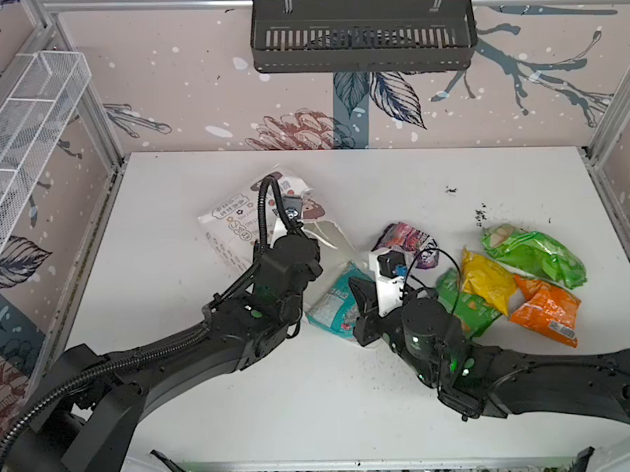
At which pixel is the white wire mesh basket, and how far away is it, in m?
(6, 150), 0.811 m
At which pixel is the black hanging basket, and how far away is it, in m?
(315, 39), 1.070 m
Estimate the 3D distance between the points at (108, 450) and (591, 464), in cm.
58.1
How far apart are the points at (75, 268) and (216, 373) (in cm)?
65.9
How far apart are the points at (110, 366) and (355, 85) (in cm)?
82.3
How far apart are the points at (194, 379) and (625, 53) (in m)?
1.056
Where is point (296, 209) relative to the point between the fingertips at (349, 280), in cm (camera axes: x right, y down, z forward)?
-8.1, -11.6, -8.1
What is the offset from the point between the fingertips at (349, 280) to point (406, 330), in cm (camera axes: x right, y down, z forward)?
6.3, 3.0, -19.1
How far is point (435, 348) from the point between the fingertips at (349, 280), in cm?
22.0
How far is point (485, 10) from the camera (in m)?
0.998
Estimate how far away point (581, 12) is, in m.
0.993
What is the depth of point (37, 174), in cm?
78.2
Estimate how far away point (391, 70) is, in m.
1.110
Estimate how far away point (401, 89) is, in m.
1.153
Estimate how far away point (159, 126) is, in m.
1.206
